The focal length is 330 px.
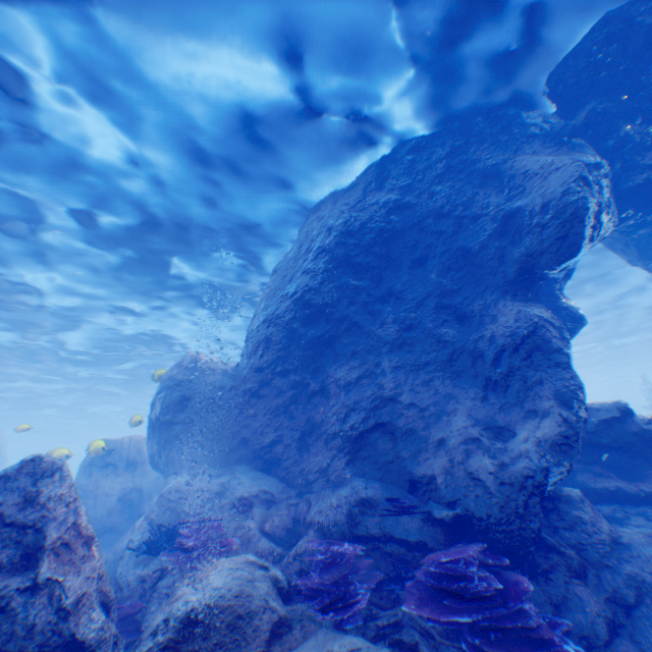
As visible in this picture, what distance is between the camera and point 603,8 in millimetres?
6777

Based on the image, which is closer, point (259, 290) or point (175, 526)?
point (175, 526)

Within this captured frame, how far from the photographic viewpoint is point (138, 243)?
39.5ft

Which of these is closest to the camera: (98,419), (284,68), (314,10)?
(314,10)

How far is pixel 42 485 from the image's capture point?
197 inches

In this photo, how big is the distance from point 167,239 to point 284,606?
37.7ft

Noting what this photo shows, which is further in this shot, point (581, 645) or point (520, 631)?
point (581, 645)

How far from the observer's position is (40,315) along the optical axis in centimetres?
1614

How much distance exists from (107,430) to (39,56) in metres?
56.4

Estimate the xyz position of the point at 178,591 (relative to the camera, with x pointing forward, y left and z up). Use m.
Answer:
(4.53, 2.04, -3.69)

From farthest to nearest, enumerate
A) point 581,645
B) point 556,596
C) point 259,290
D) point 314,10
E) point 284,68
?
point 259,290 > point 284,68 > point 314,10 > point 556,596 > point 581,645

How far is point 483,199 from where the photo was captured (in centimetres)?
830

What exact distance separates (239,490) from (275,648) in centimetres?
419

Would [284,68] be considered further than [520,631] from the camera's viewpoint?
Yes

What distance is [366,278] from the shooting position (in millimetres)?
9086

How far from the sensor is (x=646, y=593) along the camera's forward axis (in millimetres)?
5250

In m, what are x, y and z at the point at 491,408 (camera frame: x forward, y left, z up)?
(7.00, -3.55, -1.76)

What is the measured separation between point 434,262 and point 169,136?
7.63 meters

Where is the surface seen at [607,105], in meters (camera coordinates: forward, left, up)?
(7.65, -6.61, 5.17)

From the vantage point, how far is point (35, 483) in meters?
5.02

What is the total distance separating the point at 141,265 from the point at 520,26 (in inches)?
543

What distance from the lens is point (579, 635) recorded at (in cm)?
479

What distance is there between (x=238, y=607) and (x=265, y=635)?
0.48 metres
